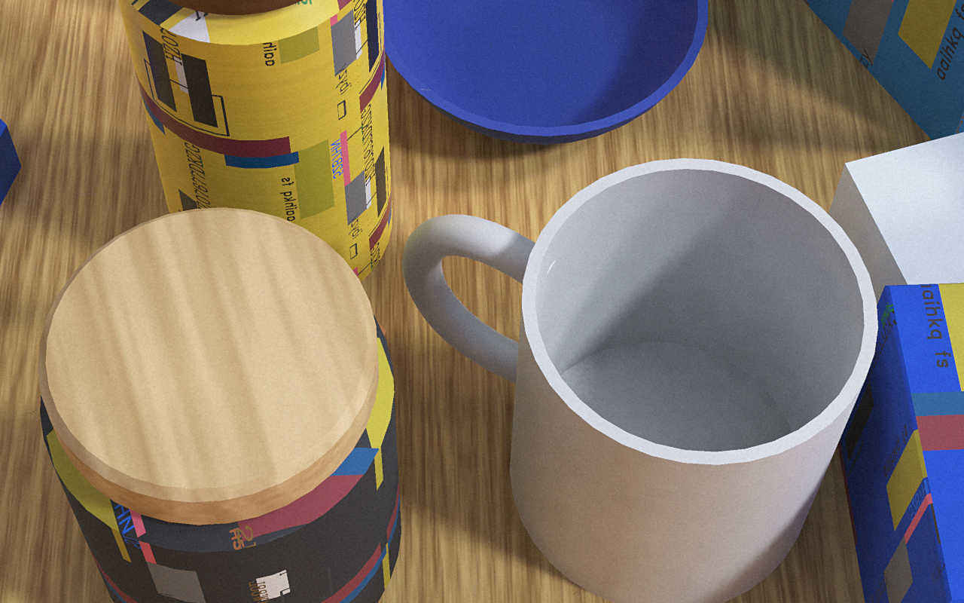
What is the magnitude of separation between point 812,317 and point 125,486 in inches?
6.83

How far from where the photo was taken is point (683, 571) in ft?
1.39

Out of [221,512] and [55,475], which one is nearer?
[221,512]

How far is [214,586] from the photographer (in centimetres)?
38.1

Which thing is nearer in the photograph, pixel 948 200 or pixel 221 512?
pixel 221 512

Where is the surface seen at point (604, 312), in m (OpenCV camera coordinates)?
(0.032, 0.003, 0.461)

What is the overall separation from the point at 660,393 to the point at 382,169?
95 mm

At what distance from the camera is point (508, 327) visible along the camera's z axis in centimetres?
48.8

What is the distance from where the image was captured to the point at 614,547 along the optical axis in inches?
16.52

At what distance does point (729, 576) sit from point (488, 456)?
2.89 inches

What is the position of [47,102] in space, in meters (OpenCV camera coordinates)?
(-0.129, -0.059, 0.525)

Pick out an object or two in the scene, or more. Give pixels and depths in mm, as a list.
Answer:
- jar [224,414]: 359 mm

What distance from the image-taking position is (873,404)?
0.43 m

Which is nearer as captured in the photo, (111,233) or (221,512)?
(221,512)

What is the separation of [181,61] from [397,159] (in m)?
0.13

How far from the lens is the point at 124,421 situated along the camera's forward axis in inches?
14.09

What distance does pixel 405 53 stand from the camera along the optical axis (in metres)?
0.51

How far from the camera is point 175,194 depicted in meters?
0.45
